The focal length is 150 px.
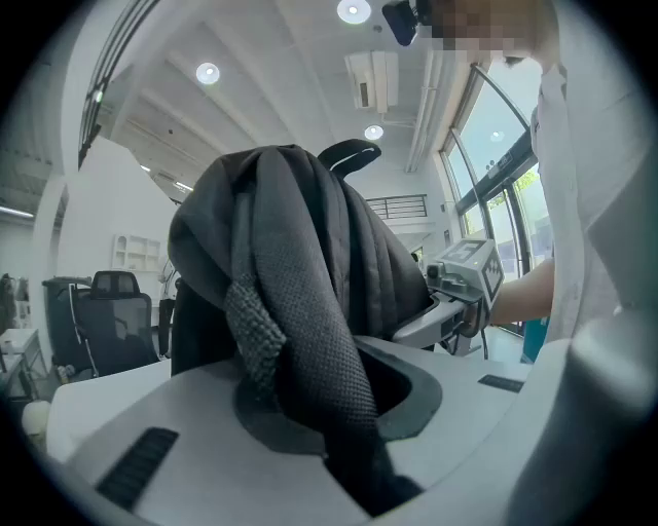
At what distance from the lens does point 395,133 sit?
3.248 meters

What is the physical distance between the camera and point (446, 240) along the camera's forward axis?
10.547 ft

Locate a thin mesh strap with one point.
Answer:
(338, 411)

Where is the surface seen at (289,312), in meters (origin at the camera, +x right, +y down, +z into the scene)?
(-0.020, 0.024, 0.071)

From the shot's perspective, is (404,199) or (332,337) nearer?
(332,337)

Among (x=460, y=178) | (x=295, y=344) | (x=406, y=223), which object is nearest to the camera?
(x=295, y=344)

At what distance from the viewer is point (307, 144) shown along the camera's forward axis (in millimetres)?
4134

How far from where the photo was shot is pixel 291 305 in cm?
7.3

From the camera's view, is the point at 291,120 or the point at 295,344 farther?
the point at 291,120

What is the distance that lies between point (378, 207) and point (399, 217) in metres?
0.685

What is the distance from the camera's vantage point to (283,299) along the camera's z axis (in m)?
0.074

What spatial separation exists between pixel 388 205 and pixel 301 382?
493.2 centimetres

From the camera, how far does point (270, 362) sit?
61 mm

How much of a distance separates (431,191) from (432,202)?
12.42 inches

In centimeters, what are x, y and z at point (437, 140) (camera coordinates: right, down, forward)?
(255.6, -291.8, 266.8)

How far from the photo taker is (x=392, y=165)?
4352 mm

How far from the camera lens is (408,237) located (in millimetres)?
4439

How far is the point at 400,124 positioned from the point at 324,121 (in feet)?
6.701
